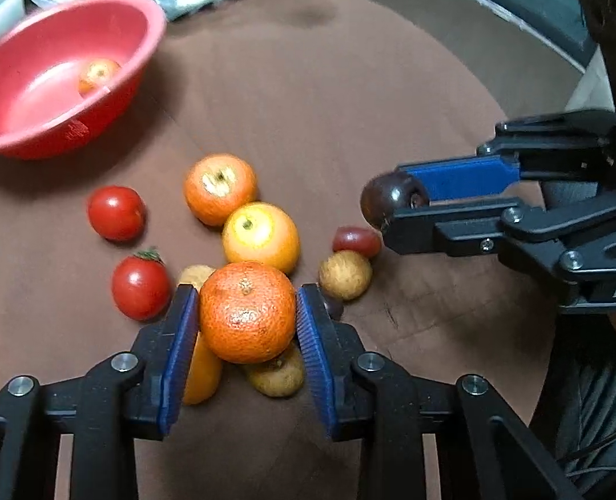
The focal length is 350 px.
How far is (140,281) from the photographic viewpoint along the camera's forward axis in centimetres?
15.7

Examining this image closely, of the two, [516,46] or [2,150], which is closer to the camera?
[2,150]

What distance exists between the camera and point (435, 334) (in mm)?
187

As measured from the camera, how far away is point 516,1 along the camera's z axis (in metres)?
1.465

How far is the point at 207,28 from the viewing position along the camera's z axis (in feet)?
0.959

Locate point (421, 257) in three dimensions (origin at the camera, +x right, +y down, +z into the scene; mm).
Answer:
(68, 6, 206)

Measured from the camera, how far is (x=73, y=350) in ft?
0.521

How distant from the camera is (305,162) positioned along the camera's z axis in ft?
0.750

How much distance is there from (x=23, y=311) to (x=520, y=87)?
158.8cm

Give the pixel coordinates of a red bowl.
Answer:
[41,142]

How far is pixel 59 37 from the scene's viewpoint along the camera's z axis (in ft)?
0.748

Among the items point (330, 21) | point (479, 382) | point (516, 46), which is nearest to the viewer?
point (479, 382)

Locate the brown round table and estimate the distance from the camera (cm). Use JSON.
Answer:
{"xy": [372, 80], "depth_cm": 27.7}

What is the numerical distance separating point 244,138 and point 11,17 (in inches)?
10.80

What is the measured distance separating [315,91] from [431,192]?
156 mm

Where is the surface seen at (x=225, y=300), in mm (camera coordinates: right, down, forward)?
(-29, 18, 124)

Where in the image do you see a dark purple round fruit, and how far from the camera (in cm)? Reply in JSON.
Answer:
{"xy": [383, 194], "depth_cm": 13.6}

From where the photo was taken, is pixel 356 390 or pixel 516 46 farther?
pixel 516 46

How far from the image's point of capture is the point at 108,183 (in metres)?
0.205

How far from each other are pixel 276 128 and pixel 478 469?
233 mm
